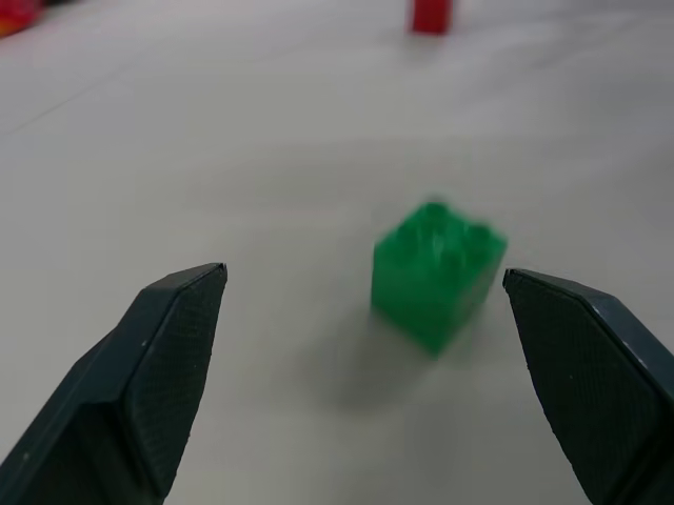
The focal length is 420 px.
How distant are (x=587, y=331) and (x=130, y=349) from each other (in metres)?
0.075

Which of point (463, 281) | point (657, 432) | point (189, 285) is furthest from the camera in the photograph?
point (463, 281)

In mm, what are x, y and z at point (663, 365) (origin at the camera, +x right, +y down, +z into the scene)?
(49, 17, 61)

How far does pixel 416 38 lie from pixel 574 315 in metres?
0.332

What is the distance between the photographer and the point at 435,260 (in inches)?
5.32

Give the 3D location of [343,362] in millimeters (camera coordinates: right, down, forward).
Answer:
(2, 38, 144)

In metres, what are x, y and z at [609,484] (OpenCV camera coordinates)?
(0.043, 0.036, 0.065)

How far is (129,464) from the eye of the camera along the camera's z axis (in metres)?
0.062

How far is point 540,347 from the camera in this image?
0.281 ft

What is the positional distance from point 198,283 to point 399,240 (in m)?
0.080

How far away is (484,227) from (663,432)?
0.092m

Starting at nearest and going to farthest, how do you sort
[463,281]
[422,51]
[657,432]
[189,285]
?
[657,432], [189,285], [463,281], [422,51]

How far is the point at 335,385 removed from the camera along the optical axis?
0.447ft

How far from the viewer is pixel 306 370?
0.141m

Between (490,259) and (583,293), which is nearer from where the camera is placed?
(583,293)

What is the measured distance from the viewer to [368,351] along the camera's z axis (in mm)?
147

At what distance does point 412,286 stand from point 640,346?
78mm

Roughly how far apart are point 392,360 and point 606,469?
8.2 cm

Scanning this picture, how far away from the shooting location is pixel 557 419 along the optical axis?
0.078 metres

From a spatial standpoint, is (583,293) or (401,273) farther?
(401,273)

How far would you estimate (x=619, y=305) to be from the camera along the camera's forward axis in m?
0.073

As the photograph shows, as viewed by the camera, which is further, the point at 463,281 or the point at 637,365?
the point at 463,281

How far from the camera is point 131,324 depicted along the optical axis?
67 millimetres
